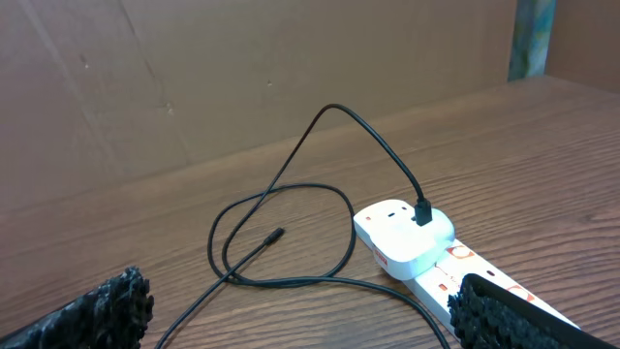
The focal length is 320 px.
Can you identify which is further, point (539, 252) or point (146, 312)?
point (539, 252)

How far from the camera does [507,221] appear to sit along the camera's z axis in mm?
325

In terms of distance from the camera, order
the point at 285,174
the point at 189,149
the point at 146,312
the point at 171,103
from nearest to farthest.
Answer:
1. the point at 146,312
2. the point at 285,174
3. the point at 171,103
4. the point at 189,149

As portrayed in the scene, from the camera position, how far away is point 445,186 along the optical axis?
1.305 ft

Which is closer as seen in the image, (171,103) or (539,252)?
(539,252)

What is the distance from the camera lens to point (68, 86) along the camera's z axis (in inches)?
21.39

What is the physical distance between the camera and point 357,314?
0.275m

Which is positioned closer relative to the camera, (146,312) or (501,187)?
(146,312)

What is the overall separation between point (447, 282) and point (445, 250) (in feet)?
0.103

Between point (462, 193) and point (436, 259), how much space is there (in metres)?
0.147

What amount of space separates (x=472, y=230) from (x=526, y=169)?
0.451ft

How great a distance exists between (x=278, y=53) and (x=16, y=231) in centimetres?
56.1

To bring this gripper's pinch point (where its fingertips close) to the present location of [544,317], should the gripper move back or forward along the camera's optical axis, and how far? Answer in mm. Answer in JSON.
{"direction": "back", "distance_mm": 28}

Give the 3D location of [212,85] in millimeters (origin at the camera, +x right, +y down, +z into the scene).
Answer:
(-173, -160, 573)

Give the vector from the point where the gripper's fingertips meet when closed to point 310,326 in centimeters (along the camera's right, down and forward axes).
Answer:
(0.3, 10.0, 18.1)

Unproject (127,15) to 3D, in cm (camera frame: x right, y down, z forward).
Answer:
(-29.4, -25.8, 50.8)

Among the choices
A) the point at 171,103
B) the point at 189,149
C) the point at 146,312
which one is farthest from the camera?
the point at 189,149

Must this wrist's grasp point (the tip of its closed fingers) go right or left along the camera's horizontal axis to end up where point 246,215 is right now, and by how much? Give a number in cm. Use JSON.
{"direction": "left", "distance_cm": 8.4}

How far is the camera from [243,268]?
0.354 m

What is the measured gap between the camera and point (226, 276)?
1.114 ft

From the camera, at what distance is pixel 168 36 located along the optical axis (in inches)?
20.81

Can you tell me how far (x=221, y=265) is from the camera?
0.366m

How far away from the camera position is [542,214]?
32.2 centimetres

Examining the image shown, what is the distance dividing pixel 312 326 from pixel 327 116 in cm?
43.0

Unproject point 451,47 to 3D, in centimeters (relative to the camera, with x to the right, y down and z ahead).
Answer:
(27.6, -23.9, 59.6)

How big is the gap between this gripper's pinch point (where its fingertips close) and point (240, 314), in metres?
0.239

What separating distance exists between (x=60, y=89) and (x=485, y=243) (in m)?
0.686
